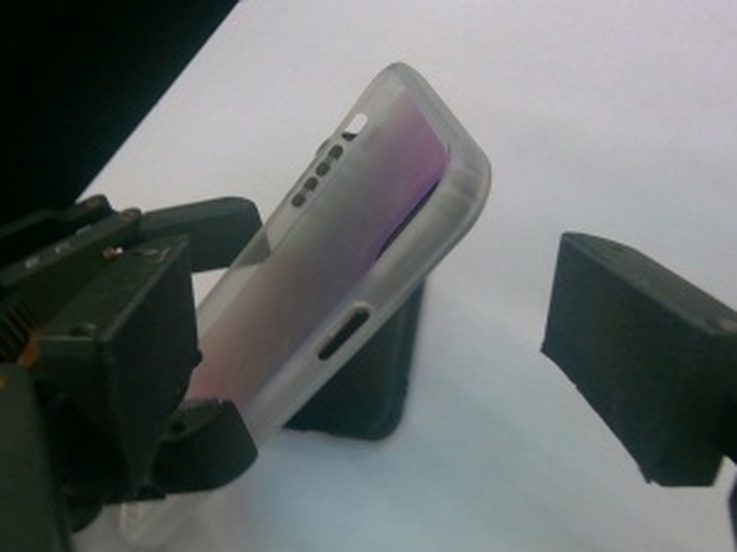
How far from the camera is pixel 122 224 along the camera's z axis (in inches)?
6.63

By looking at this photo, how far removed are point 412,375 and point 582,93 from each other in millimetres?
153

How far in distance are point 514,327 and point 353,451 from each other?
83 millimetres

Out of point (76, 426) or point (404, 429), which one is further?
point (404, 429)

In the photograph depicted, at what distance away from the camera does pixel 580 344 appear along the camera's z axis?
0.095 m

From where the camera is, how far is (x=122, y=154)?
0.444 m

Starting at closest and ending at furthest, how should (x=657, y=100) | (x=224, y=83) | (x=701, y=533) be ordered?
(x=701, y=533) → (x=657, y=100) → (x=224, y=83)

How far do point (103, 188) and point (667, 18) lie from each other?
40.8 cm

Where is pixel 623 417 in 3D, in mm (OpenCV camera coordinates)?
(39, 22, 84)

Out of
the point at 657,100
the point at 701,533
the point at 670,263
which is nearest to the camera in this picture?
the point at 701,533

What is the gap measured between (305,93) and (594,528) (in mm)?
298

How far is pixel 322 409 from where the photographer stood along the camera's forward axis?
224 millimetres

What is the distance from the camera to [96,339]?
0.065 meters

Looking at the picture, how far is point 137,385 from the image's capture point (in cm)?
7.5

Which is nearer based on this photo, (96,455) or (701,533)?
(96,455)

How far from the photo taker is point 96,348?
0.065 metres

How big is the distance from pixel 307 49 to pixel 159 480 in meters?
0.340

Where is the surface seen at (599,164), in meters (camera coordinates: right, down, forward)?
(0.098, -0.048, 0.231)

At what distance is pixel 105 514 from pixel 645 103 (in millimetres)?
324

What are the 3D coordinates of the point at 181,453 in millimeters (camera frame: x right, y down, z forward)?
(-40, 38, 109)

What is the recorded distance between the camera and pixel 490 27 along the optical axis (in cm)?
30.3

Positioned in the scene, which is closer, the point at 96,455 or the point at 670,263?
the point at 96,455

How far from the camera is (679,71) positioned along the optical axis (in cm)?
23.4
